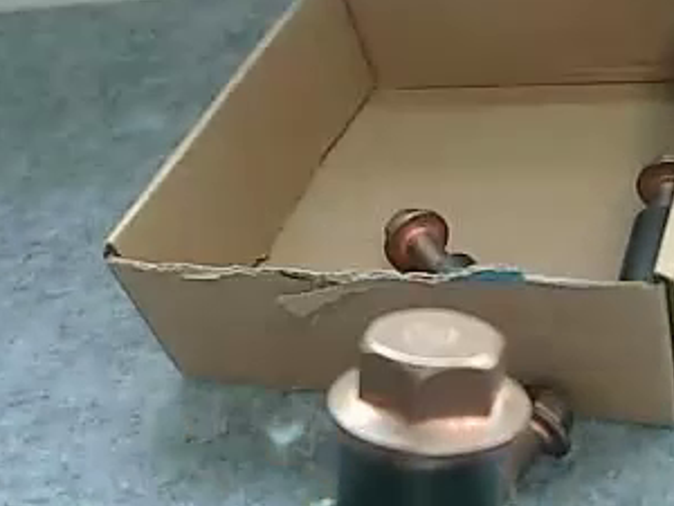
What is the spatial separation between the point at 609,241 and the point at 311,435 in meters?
0.10

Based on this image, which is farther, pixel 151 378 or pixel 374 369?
pixel 151 378

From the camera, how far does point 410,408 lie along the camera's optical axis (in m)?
0.10

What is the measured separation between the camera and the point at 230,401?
11.71 inches

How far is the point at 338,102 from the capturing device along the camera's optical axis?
0.38 metres

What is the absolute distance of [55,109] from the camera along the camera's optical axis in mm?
481

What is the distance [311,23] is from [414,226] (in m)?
0.10

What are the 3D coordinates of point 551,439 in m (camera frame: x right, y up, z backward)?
(0.052, -0.045, -0.239)

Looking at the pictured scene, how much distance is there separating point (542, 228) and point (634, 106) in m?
0.07

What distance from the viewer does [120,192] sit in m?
0.41

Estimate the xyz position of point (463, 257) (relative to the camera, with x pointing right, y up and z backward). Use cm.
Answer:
(3.6, -0.1, -28.7)

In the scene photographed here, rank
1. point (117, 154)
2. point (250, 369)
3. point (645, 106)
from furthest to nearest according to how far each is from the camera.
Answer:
point (117, 154) → point (645, 106) → point (250, 369)

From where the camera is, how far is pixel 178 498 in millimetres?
274

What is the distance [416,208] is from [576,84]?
7.9 cm

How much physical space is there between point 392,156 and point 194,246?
0.09 m

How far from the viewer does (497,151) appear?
0.35 metres

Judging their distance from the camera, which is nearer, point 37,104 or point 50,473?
point 50,473

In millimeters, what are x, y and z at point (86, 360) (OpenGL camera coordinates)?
(-78, -35, -332)

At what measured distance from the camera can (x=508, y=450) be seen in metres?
0.11

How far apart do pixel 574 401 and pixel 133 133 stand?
0.838ft

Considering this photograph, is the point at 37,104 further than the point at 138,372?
Yes

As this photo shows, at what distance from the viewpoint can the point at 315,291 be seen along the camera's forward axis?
248 millimetres

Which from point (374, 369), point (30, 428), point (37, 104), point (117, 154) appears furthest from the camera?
point (37, 104)
